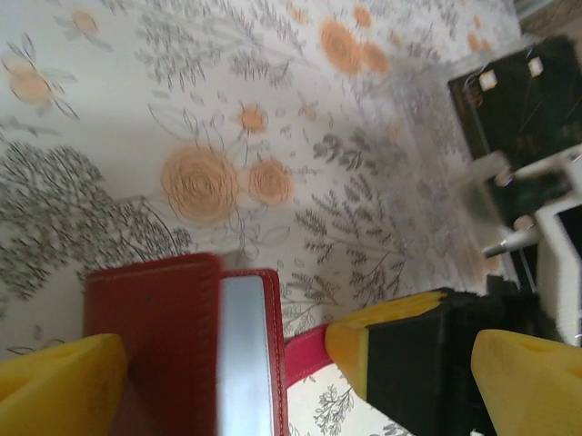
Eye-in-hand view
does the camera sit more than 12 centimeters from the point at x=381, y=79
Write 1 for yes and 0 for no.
1
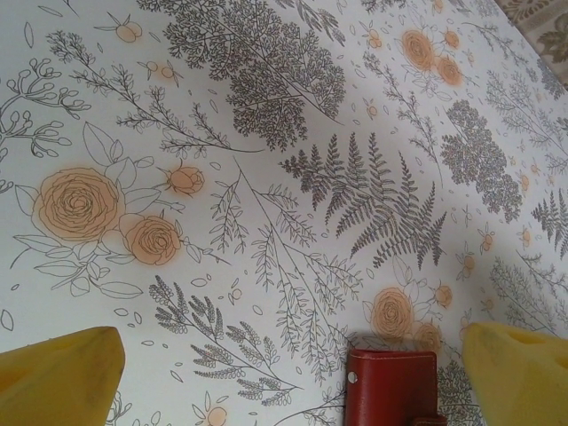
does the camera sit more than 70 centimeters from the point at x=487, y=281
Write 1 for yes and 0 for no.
0
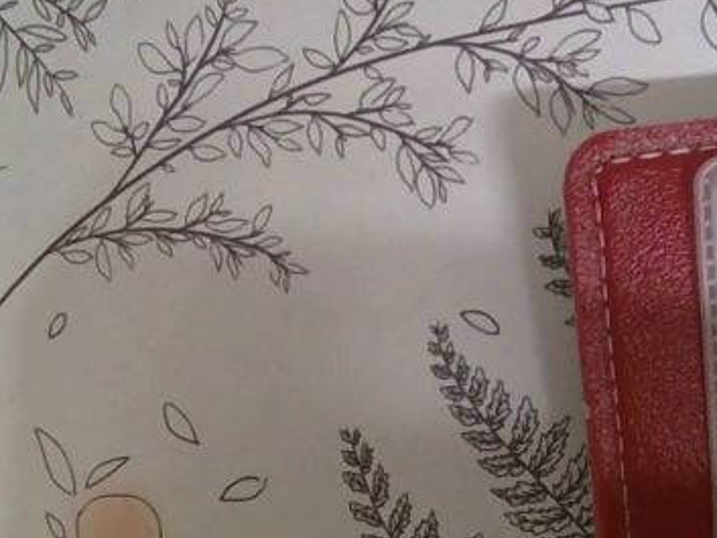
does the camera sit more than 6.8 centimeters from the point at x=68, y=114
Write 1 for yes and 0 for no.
1
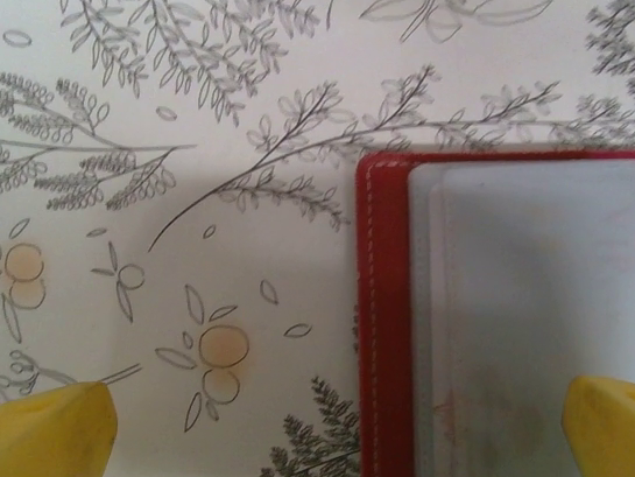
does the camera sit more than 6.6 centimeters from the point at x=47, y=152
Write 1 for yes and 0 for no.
1
